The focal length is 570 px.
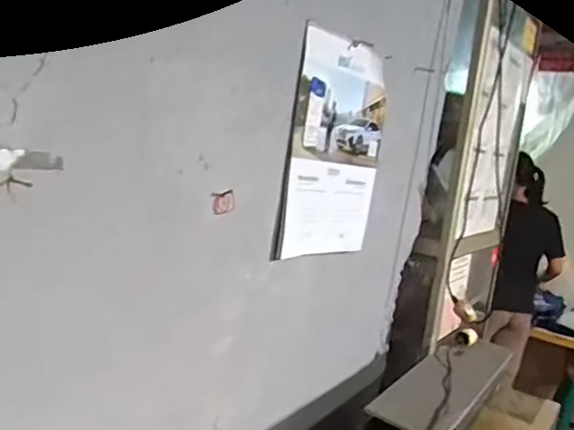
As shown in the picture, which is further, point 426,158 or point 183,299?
point 426,158

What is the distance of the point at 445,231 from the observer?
1641 mm

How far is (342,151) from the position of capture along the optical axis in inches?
44.71

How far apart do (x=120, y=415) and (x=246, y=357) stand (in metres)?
0.271

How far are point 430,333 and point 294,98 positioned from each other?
100.7 cm

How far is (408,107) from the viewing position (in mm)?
1457

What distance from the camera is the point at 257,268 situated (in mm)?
1001

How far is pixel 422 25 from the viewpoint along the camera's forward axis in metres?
1.361

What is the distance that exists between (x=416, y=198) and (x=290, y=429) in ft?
2.286

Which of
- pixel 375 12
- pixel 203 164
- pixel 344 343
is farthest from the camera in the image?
pixel 344 343

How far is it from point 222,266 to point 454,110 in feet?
3.110

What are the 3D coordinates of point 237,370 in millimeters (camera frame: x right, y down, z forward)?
(-88, 278, 1015)

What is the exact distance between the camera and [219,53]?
33.30 inches

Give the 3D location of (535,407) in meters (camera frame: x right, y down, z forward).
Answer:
(0.633, 0.492, 1.449)

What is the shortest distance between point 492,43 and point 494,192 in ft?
1.496

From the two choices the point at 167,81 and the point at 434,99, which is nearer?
the point at 167,81

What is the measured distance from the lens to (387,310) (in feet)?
5.207

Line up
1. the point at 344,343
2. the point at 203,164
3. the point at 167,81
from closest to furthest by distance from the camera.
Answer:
the point at 167,81, the point at 203,164, the point at 344,343

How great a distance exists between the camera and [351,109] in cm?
114.0

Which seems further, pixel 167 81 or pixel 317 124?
pixel 317 124

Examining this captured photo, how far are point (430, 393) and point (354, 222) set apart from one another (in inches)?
16.55

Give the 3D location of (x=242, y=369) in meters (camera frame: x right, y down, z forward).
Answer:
(-0.080, 0.281, 1.030)

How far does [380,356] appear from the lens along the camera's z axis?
1.572 meters
